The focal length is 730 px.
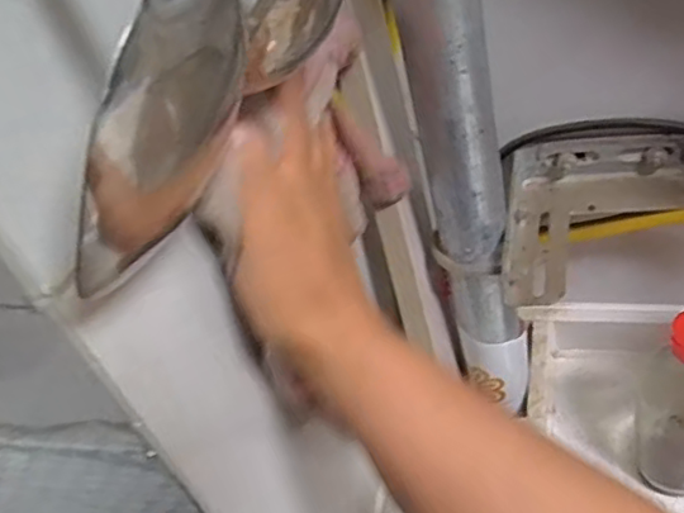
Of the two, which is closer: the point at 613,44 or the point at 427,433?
the point at 427,433

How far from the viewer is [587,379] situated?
66.6 centimetres

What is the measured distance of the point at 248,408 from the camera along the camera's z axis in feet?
1.245

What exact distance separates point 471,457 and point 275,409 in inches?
5.30

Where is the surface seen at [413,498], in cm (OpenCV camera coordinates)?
(3.2, 9.8, 30.7)

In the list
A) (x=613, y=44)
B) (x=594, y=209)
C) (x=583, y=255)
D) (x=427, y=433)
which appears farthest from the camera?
(x=583, y=255)

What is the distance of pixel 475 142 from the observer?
0.434 metres

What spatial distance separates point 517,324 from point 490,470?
11.64 inches

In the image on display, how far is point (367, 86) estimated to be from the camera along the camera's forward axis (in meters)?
0.441

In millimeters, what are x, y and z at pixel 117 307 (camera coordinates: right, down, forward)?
(-73, 16, 284)

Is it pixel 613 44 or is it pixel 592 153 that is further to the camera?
pixel 592 153

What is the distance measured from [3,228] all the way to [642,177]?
0.447m

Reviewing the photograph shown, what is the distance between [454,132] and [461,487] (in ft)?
0.694

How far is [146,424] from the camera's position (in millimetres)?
302

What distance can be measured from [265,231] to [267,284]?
0.022 meters

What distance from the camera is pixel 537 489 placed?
288 mm

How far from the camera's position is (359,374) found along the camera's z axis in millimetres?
317

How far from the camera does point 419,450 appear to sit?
12.11 inches

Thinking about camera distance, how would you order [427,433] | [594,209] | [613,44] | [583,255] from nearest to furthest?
1. [427,433]
2. [613,44]
3. [594,209]
4. [583,255]

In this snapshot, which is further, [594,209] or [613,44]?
[594,209]

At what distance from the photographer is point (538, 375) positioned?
0.627 metres

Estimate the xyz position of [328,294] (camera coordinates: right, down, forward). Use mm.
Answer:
(-2, 16, 323)

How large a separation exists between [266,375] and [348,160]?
0.438 feet
